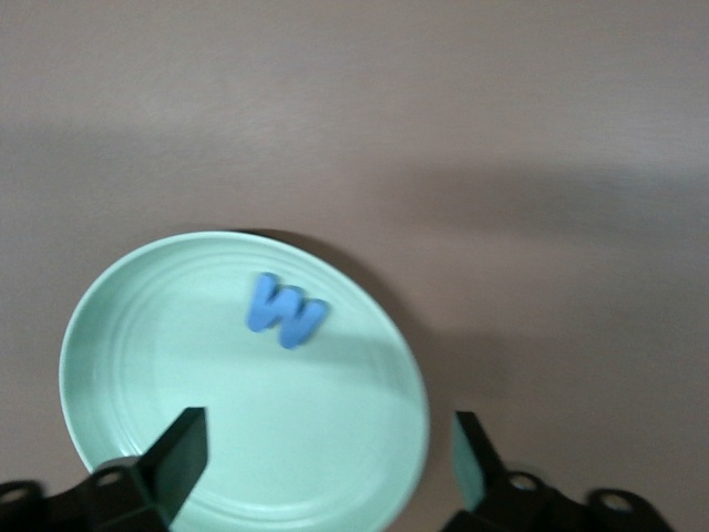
Ranking the surface at <471, 32> and the surface at <514, 382> by distance from the camera, which comes out farther?
The surface at <514, 382> is deeper.
camera to the surface at <579, 45> distance pls
It's roughly 18.8 centimeters from the lens.
distance from camera to the surface at <284, 285>?
Around 22.6 centimeters.
